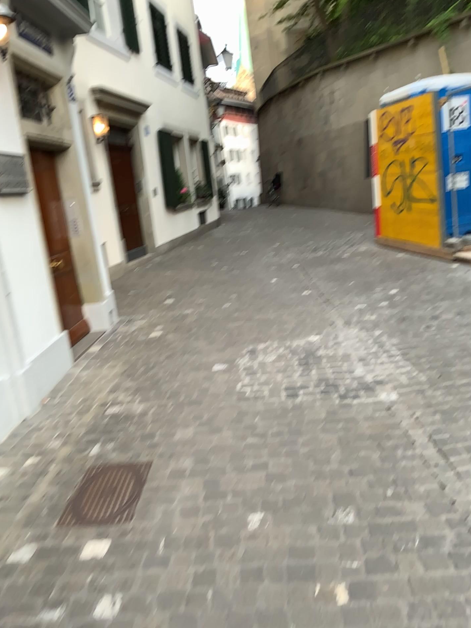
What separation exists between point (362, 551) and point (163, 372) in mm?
2410

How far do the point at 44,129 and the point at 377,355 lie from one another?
136 inches

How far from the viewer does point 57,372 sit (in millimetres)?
4231

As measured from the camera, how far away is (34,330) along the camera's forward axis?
394cm

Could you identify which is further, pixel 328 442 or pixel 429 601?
pixel 328 442

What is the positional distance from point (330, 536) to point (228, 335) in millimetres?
2918

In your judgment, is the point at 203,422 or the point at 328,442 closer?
the point at 328,442

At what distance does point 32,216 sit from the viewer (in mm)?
3961

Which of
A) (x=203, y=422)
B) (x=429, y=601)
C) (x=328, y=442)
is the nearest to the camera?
(x=429, y=601)

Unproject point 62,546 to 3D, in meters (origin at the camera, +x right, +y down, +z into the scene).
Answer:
(-0.75, 1.00, 2.29)

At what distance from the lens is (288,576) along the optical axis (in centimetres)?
199

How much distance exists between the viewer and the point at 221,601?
1905 millimetres

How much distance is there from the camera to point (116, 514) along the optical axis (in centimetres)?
248

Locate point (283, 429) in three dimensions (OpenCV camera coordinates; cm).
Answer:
(28, 68, 311)

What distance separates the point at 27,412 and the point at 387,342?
9.35 feet

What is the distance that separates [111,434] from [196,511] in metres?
1.02

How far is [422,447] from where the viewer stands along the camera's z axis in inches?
110

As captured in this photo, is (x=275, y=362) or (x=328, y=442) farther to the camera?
(x=275, y=362)

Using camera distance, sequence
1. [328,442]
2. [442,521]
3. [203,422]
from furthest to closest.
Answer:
[203,422] → [328,442] → [442,521]

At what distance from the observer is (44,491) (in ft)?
8.94

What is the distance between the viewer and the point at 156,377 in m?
4.10

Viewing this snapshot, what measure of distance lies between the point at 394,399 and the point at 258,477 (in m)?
1.18

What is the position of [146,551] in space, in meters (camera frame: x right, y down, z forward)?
(-0.37, 0.99, 2.20)
